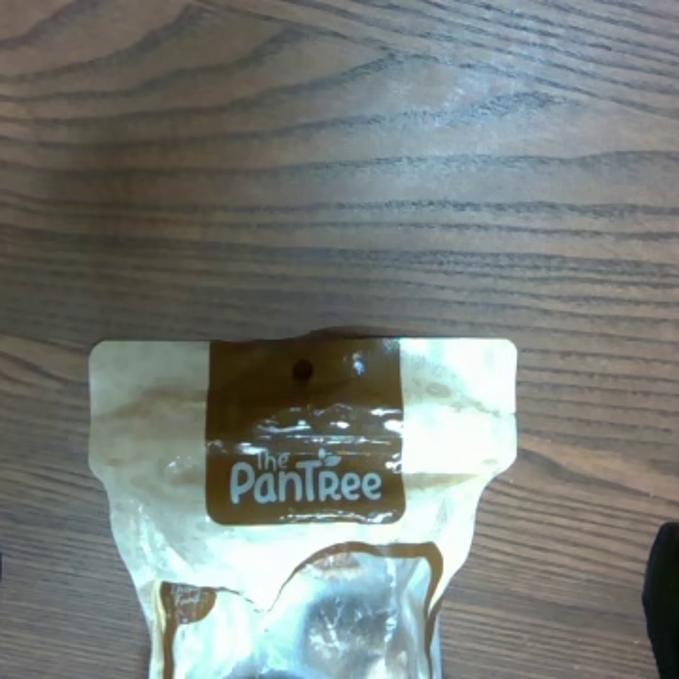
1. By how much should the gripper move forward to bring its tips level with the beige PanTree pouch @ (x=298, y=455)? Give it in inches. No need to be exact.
4 in ahead.
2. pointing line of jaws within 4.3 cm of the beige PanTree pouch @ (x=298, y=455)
No
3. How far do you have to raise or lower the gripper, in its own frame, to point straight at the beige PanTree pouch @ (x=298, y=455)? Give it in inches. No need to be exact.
You'd move 2 in down.
